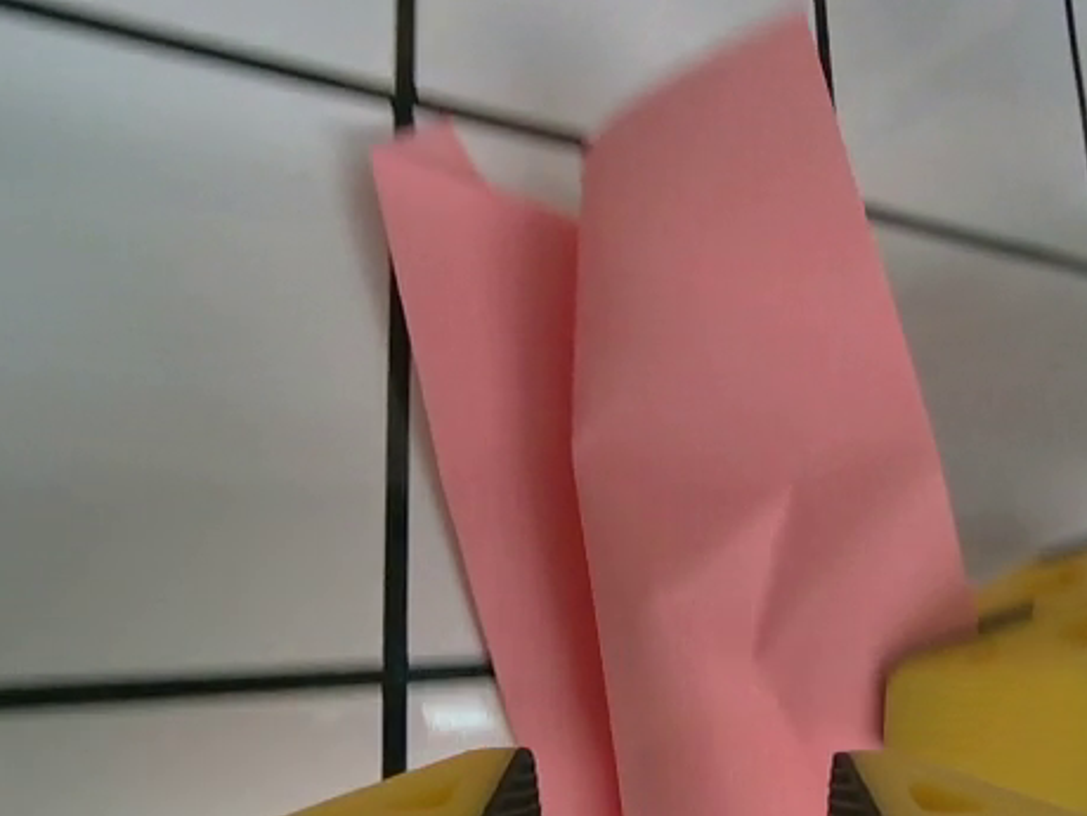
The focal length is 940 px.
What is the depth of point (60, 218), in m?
0.136
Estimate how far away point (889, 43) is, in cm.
23.7
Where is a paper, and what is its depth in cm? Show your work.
Pixel: (705, 339)
Edge pixels: (478, 606), (939, 472)
Apparent size = √((939 − 478)² + (606 − 472)²) = 480 px
Real size ≈ 7.8 cm
Depth = focal length × real size ÷ apparent size = 940 × 7.8 ÷ 480 = 15.3 cm
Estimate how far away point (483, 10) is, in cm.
17.8
